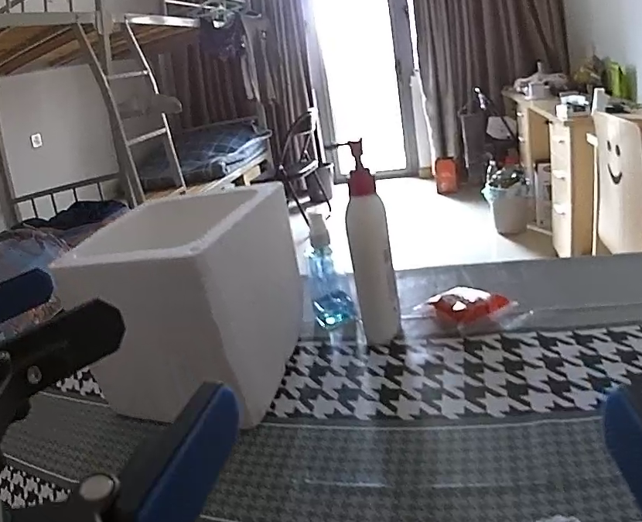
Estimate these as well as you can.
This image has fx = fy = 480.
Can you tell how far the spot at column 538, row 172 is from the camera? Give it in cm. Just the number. 235.6
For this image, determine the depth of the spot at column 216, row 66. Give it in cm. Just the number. 381.0
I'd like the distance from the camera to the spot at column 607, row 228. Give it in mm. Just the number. 1183
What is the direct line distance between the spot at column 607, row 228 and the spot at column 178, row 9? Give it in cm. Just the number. 257.4
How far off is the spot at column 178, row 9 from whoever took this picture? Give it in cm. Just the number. 248.4
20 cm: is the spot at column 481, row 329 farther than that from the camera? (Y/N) Y.
